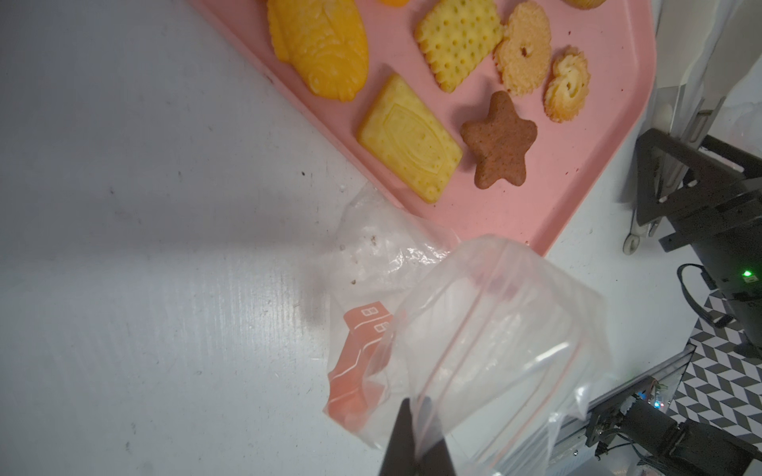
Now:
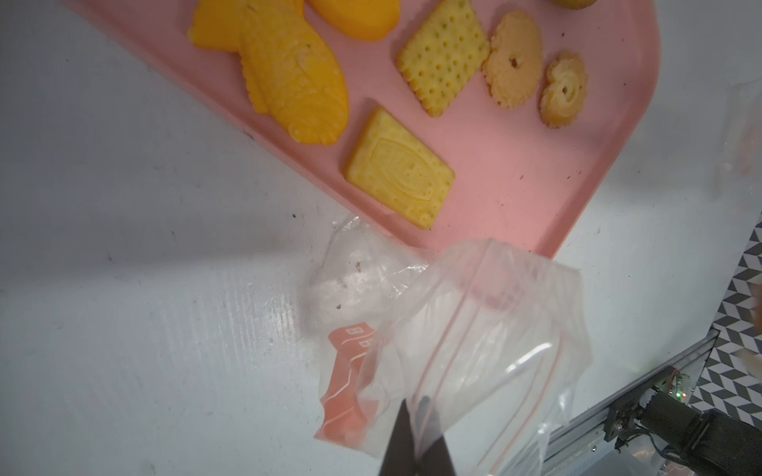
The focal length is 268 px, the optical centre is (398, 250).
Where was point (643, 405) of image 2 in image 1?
[624, 411]
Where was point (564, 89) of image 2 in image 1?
[568, 85]
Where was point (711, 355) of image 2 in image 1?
[687, 369]
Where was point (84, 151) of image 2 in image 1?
[98, 72]
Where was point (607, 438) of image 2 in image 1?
[589, 443]
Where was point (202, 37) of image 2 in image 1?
out of view
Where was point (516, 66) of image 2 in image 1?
[526, 55]
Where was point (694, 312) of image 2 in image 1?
[673, 325]
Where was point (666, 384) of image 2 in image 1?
[645, 393]
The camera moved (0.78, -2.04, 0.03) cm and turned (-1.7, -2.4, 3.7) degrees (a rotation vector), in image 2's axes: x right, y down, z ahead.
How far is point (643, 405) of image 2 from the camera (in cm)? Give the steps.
Match in image 1: (624, 411)
Lens distortion: small, but non-square pixels can throw off triangulation
Depth ≈ 42.2 cm
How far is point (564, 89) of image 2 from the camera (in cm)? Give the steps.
Match in image 1: (568, 85)
Lens distortion: small, but non-square pixels can throw off triangulation
Depth ≈ 17.2 cm
